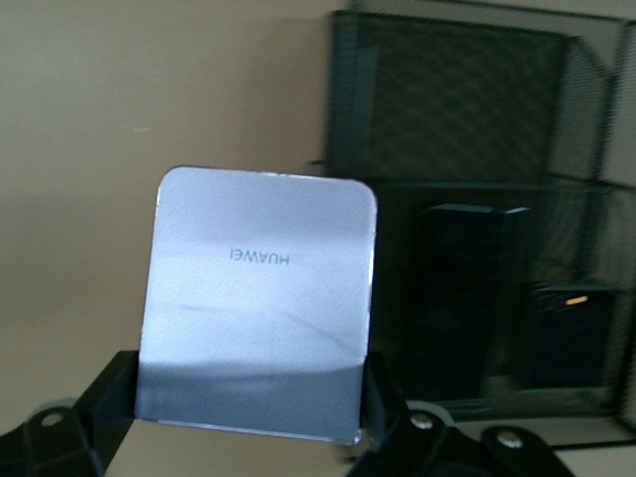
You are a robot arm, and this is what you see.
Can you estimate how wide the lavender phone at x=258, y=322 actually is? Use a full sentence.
Measured across, the lavender phone at x=258, y=322 comes to 7.4 cm.
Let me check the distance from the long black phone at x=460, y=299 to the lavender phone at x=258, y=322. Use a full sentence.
The Euclidean distance from the long black phone at x=460, y=299 to the lavender phone at x=258, y=322 measures 21.6 cm.
